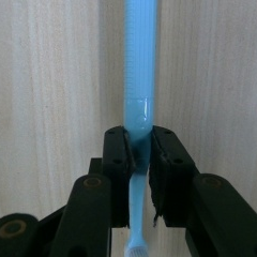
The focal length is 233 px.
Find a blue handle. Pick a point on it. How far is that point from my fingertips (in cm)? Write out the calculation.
Where the fingertips would meet: at (138, 143), depth ≈ 11.4 cm
Blue handle: at (140, 65), depth ≈ 8.6 cm
Forward = object depth − fingertip depth = 8.6 − 11.4 = -2.8 cm
Right of the fingertips ≈ -0.2 cm
Down from the fingertips ≈ -3.1 cm
Straight-line distance = √(forward² + right² + down²) = √((-2.8)² + (-0.2)² + (-3.1)²) = 4.2 cm
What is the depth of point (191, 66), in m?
0.114
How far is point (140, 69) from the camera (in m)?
0.086
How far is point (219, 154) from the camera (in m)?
0.127
